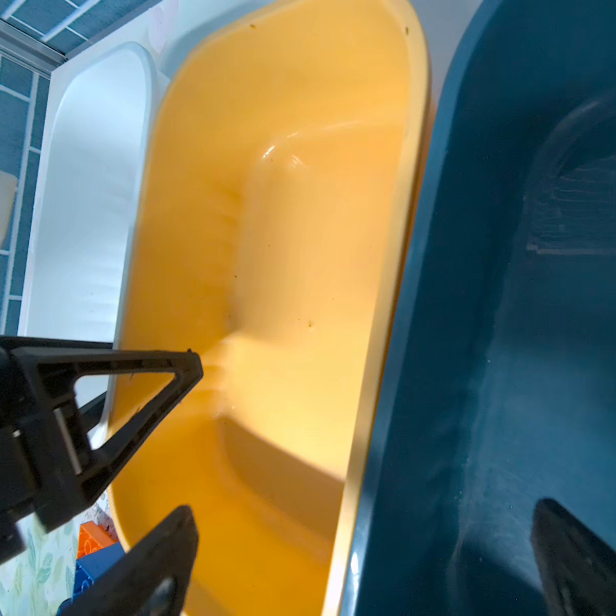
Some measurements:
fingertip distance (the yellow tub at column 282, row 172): 19.3 centimetres
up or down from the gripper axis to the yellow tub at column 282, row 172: up
